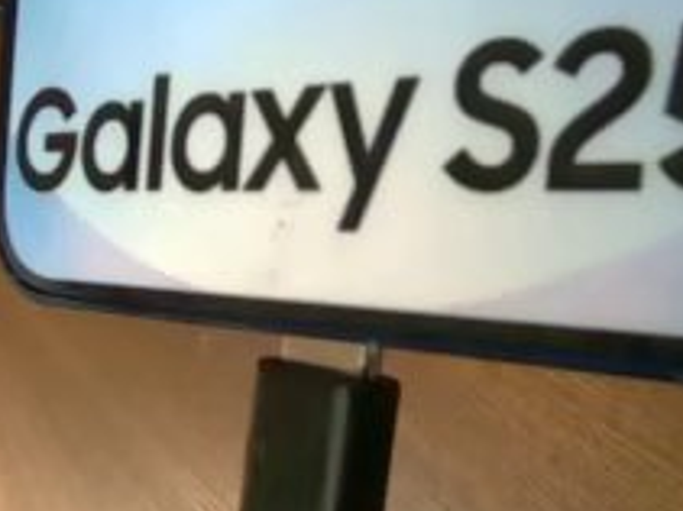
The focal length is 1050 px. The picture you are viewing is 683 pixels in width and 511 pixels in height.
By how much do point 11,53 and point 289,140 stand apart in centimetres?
3.5

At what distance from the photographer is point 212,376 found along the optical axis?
41.7 centimetres

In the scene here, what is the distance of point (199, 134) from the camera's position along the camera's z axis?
0.259ft

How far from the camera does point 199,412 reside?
0.413 metres

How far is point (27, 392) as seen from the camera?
521mm

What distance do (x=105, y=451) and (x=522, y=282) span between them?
41.0cm

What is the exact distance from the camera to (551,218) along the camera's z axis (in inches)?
2.40

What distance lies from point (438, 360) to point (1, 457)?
274mm

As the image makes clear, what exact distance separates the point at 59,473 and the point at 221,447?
0.374 feet

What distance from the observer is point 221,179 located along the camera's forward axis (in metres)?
0.077

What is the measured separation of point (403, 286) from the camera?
0.067 m

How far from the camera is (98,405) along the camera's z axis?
467 millimetres

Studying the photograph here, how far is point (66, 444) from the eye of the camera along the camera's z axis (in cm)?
47.4

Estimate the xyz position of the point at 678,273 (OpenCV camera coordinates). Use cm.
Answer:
(1.8, 0.1, 5.6)

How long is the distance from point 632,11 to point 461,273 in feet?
0.058

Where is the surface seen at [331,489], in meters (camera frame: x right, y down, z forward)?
(-0.001, 0.018, 0.082)

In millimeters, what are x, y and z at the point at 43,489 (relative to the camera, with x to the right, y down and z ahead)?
(-137, 108, 471)
